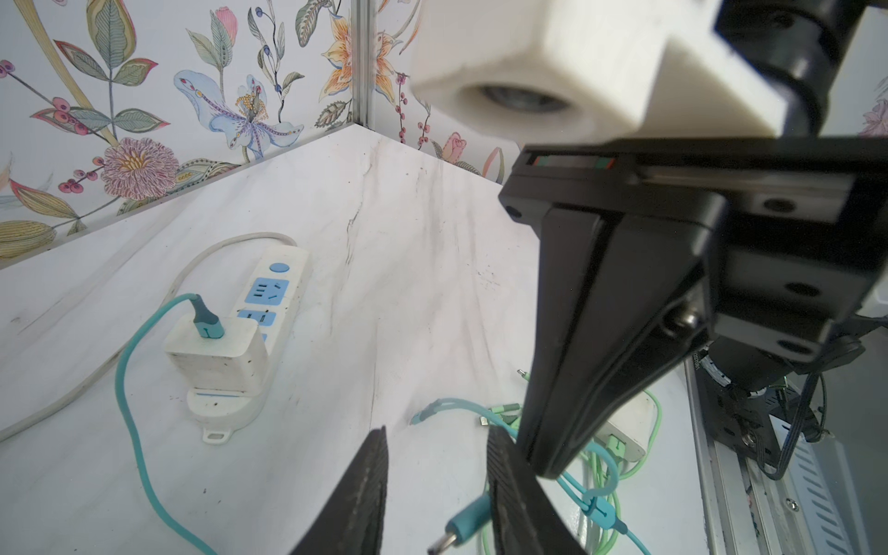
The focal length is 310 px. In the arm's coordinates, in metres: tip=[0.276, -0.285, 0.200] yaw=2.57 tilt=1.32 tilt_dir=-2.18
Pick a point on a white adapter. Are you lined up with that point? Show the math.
White adapter: at (229, 365)
Going straight down, the gripper lands at: (440, 446)
Gap right in the picture ~ -0.132 m
Gap up in the picture ~ 0.086 m
Picture right, in the arm's axes = (cos(yaw), sin(yaw)) = (cos(2.57), sin(2.57)) = (-0.841, 0.541)
Picture up, in the arm's axes = (-sin(yaw), cos(yaw)) = (-0.541, -0.841)
Move = gap right * picture right + gap up * picture up = -0.132 * (-0.841, 0.541) + 0.086 * (-0.541, -0.841) = (0.064, -0.144) m
Target = tip + move = (0.276, -0.285) + (0.064, -0.144) = (0.340, -0.429) m
Distance to move = sqrt(0.064**2 + (-0.144)**2) = 0.158 m
Lined up (within 0.02 m)? 0.158 >= 0.02, so no
